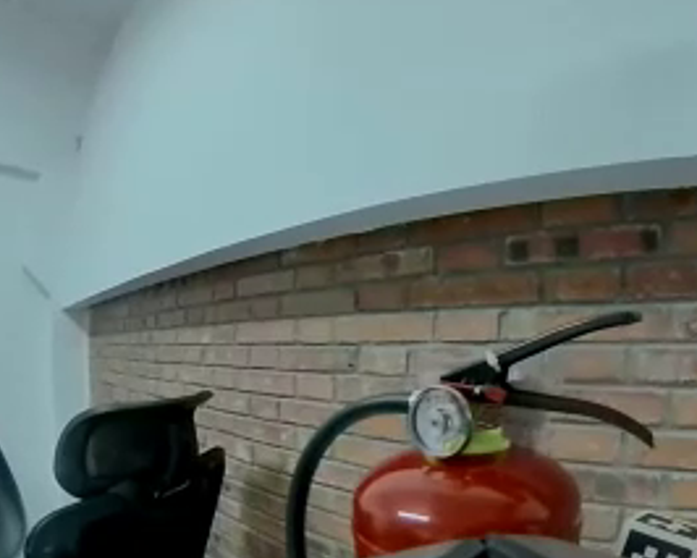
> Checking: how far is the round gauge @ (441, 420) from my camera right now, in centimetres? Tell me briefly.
The estimated depth of the round gauge @ (441, 420) from the camera is 18.5 centimetres.
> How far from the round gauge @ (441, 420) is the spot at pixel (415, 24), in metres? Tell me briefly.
Straight-line distance, the spot at pixel (415, 24) to the round gauge @ (441, 420): 0.613 metres.
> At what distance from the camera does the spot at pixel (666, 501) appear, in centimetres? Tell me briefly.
The camera sees the spot at pixel (666, 501) at a depth of 35.2 centimetres.
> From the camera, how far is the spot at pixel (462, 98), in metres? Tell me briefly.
Seen from the camera, the spot at pixel (462, 98) lies at a depth of 0.505 metres.
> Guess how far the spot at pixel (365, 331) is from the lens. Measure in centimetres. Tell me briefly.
From the lens, the spot at pixel (365, 331) is about 76.0 centimetres away.
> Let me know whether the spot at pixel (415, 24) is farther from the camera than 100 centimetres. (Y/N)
N
